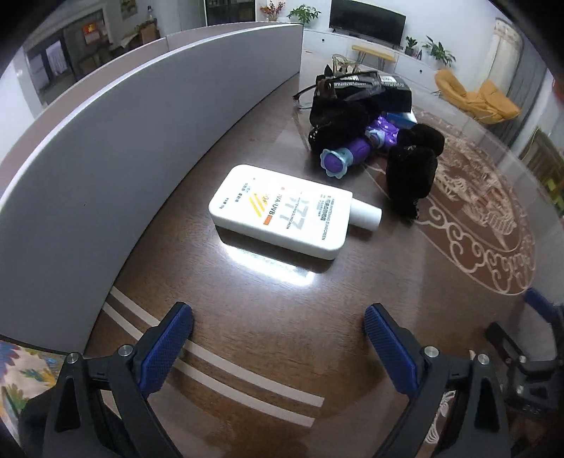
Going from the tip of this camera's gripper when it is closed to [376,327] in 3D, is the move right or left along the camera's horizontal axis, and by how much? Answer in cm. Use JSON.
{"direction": "right", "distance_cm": 4.8}

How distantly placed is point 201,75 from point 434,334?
23.2cm

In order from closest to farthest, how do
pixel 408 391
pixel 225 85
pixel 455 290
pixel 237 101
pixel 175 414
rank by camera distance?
pixel 408 391 → pixel 175 414 → pixel 455 290 → pixel 225 85 → pixel 237 101

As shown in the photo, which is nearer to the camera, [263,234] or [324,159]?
[263,234]

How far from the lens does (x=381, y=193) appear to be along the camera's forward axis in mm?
149

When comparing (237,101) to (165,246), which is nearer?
(165,246)

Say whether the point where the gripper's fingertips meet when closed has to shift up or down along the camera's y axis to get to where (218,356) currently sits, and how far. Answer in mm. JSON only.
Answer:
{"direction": "down", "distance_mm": 23}

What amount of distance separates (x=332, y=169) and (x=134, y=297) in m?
0.159

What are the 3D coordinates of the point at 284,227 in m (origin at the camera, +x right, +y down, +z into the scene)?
(0.004, -0.009, 0.110)

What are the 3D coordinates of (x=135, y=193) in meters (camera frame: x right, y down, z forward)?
(-0.088, -0.032, 0.113)

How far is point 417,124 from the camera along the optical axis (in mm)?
135

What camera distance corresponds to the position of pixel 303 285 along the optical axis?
0.384 ft

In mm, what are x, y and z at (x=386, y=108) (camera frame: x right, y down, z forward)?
(120, -147, 180)

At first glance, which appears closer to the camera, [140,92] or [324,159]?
[140,92]

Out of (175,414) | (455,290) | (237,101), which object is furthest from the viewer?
(237,101)

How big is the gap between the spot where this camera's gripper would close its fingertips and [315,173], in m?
0.096

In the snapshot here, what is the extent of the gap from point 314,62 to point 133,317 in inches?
19.82

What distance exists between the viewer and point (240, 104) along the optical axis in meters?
0.180

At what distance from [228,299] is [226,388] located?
48mm

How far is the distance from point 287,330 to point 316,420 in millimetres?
53

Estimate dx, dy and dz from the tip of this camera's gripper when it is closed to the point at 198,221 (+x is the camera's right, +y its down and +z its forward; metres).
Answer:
(-0.051, -0.049, 0.005)

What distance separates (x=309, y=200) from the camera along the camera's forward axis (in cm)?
11.8

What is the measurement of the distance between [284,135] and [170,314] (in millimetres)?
170

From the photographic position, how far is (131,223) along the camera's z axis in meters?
0.118

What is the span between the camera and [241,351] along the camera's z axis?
10.0cm

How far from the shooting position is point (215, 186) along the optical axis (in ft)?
0.491

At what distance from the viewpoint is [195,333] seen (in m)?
0.103
